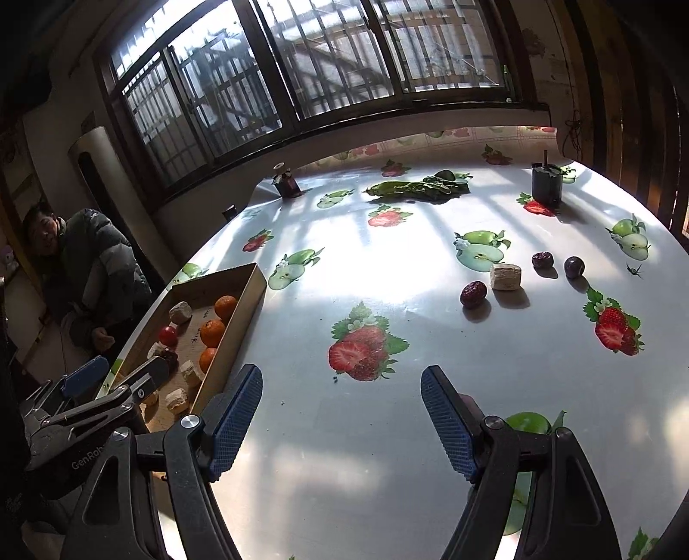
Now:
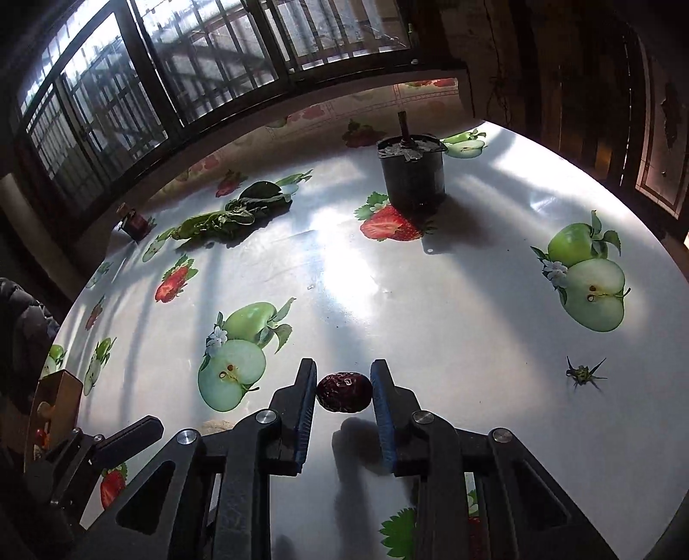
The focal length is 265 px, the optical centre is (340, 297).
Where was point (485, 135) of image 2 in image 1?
[575, 170]
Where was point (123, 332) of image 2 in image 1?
[335, 244]
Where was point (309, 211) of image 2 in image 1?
[486, 195]
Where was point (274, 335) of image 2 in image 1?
[502, 243]
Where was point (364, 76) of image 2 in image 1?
[470, 106]
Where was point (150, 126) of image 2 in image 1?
[265, 113]
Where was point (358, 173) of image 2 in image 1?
[506, 180]
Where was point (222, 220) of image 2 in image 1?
[429, 186]
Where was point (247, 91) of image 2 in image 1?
[364, 100]
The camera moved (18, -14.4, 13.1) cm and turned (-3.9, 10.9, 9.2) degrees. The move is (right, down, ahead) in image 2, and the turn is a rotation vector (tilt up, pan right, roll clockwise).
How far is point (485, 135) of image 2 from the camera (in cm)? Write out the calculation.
Same point in image 1: (575, 170)
Lens distortion: too large to triangulate
Depth by eye ≈ 27.6 cm
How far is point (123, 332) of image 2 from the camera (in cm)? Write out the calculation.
Same point in image 1: (335, 244)
Lens distortion: too large to triangulate
Depth by eye ≈ 25.2 cm
